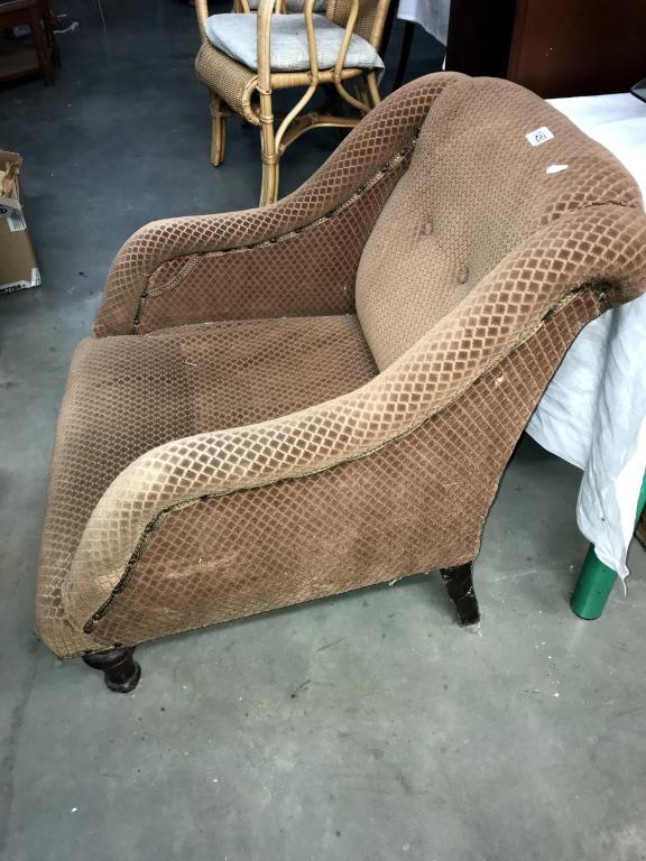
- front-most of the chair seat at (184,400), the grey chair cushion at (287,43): chair seat
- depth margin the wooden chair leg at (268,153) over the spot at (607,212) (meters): 1.3
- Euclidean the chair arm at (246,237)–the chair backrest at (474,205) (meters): 0.4
